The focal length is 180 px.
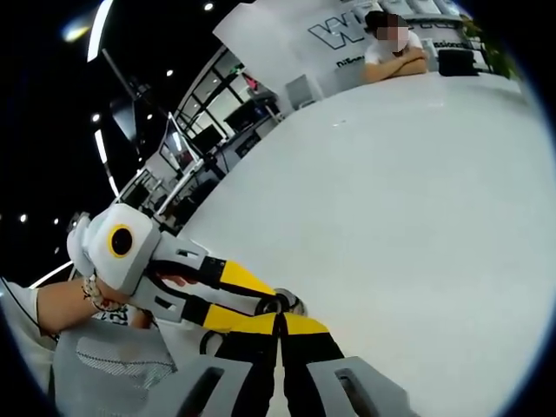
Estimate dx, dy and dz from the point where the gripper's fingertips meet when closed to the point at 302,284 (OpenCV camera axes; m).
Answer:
(0.017, -0.005, 0.038)

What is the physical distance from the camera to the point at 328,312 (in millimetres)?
130

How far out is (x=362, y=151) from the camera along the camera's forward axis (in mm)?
258

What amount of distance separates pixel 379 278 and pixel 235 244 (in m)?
0.22

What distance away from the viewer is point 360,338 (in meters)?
0.10

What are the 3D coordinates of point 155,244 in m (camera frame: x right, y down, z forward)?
(-0.123, 0.021, 0.153)

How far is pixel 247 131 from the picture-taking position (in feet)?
6.93

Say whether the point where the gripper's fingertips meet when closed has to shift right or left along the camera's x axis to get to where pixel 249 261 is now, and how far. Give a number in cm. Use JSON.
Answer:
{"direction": "left", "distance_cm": 4.3}

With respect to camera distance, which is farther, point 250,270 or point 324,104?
point 324,104

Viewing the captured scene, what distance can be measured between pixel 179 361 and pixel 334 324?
0.21 metres

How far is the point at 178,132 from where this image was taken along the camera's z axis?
56.5 centimetres

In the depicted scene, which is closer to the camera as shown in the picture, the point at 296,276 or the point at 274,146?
the point at 296,276

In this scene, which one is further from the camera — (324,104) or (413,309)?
(324,104)

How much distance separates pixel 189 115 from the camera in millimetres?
3644

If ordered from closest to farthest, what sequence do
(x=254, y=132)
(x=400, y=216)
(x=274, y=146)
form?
(x=400, y=216), (x=274, y=146), (x=254, y=132)

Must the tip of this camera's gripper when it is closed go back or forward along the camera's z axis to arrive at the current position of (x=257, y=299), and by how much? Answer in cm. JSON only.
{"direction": "forward", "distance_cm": 5.5}

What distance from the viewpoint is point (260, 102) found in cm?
216.1

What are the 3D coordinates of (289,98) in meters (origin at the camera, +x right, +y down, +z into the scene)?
(0.133, -1.646, 2.020)

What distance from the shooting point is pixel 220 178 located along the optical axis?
81.5 centimetres

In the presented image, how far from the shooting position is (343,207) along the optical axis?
0.663ft

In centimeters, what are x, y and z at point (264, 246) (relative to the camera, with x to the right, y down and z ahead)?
(-2.0, 3.0, 23.7)

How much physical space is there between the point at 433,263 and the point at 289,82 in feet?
8.49

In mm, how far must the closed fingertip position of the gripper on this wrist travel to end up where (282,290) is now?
22

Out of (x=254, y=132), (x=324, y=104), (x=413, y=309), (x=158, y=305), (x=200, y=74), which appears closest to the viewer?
(x=413, y=309)

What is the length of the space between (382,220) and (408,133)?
19.3 cm

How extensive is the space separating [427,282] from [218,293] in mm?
232

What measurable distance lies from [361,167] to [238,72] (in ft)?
12.36
